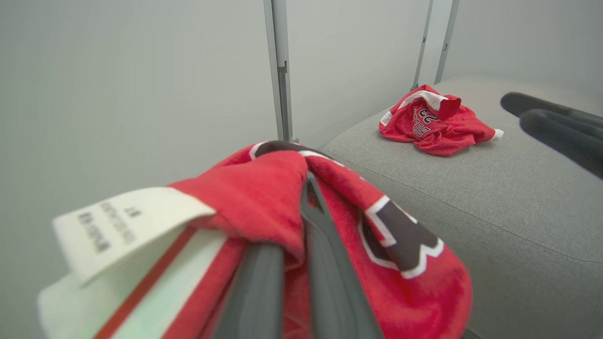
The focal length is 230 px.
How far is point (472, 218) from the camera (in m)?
0.353
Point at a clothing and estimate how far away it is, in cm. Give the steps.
Location: (427, 120)
Endpoints: (430, 154), (454, 96)
Span in pixels = √((454 - 430)² + (154 - 96)²) = 63 px
Real span ≈ 11.6 cm
Distance = focal length · real span / span in pixels = 230 · 11.6 / 63 = 42.3 cm
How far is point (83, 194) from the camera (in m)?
0.431
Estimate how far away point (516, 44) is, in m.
1.016
